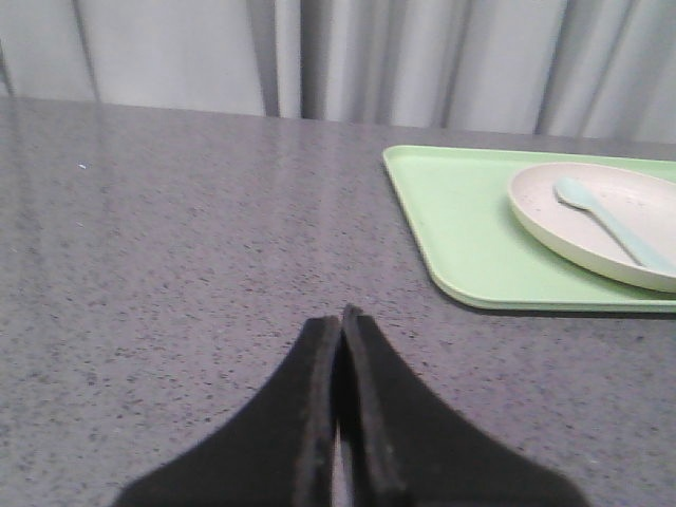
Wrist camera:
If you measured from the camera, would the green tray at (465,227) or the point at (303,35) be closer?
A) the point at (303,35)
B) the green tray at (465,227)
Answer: B
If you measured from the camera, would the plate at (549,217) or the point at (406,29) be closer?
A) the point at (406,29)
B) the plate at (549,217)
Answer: B
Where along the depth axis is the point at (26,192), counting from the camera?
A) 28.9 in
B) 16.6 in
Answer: B
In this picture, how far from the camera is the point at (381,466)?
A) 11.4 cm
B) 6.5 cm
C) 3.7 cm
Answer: B
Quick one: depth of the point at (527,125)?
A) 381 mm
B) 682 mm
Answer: B
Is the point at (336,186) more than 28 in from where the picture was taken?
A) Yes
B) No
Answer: B
